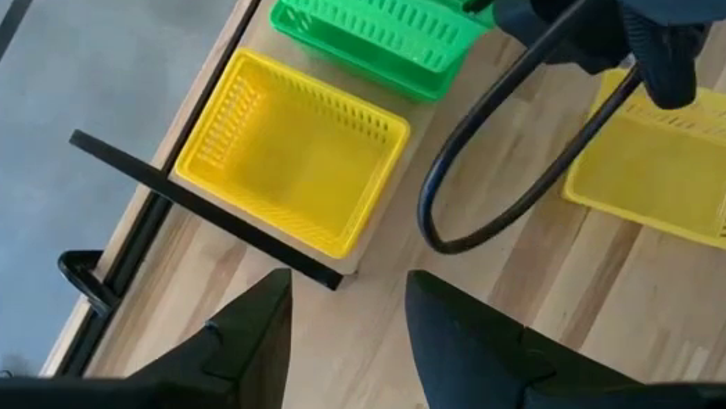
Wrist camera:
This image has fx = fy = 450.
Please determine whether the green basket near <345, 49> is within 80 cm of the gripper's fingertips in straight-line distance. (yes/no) Yes.
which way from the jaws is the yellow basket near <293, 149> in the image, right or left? left
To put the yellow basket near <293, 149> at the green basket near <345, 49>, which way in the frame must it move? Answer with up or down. up
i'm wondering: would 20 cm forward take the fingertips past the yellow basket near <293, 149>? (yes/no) No.
